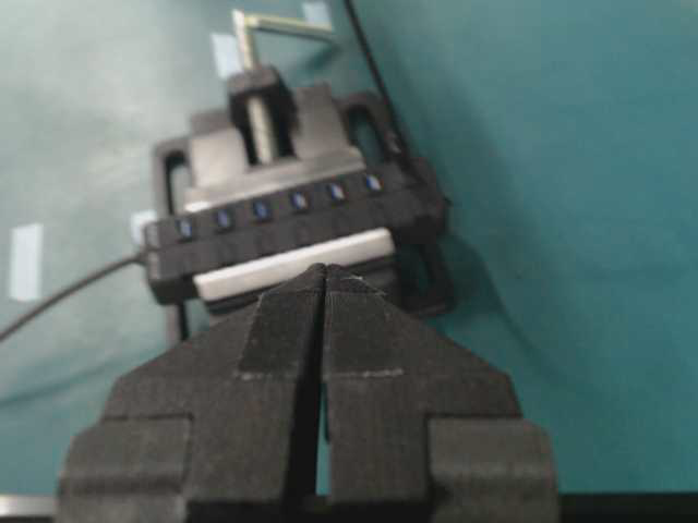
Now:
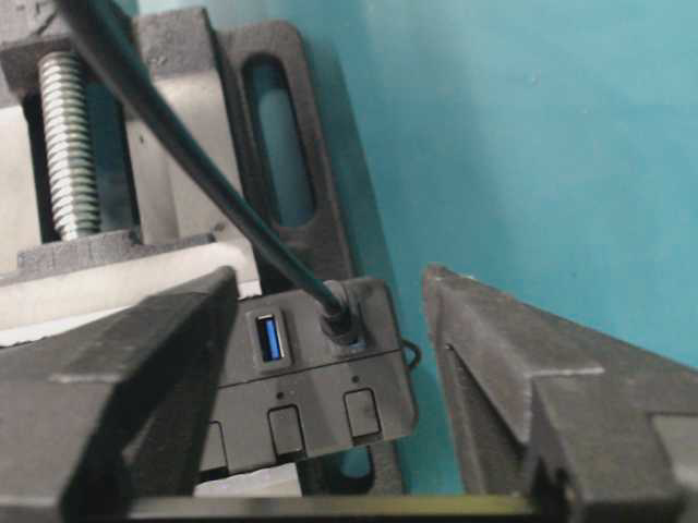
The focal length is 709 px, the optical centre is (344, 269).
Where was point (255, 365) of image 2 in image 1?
[363, 192]
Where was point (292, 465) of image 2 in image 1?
[384, 229]
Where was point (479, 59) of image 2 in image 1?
[479, 100]
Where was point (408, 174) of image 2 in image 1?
[443, 154]
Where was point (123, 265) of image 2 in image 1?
[296, 162]
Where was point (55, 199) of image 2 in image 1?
[259, 150]
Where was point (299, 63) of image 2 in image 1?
[378, 107]
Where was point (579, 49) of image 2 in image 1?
[537, 90]
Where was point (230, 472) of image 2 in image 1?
[353, 234]
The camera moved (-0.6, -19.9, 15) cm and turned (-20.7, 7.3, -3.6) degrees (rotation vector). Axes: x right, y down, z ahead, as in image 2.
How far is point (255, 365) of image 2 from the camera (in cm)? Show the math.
Same point in image 1: (363, 192)
Lens distortion: small
Without the rotation = (363, 192) rotated by (20.7, -7.3, 3.6) degrees = (283, -93)
Disparity in y = -93 - 365 = -458 px
Pixels from centre = -93 - 269 = -362 px
Depth = (focal length × move down - pixels from centre × move ahead) / disparity = (709 × (-19.9) - (-362) × 15) / (-458) = (-14109.1 - (-5430)) / (-458) = -8679.1 / (-458) = 18.9 cm
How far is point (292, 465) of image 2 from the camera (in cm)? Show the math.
Same point in image 1: (384, 229)
Lens distortion: small
Without the rotation = (384, 229) rotated by (20.7, -7.3, 3.6) degrees = (303, -46)
Disparity in y = -46 - 465 = -511 px
Pixels from centre = -46 - 269 = -315 px
Depth = (focal length × move down - pixels from centre × move ahead) / disparity = (709 × (-19.9) - (-315) × 15) / (-511) = (-14109.1 - (-4725)) / (-511) = -9384.1 / (-511) = 18.4 cm
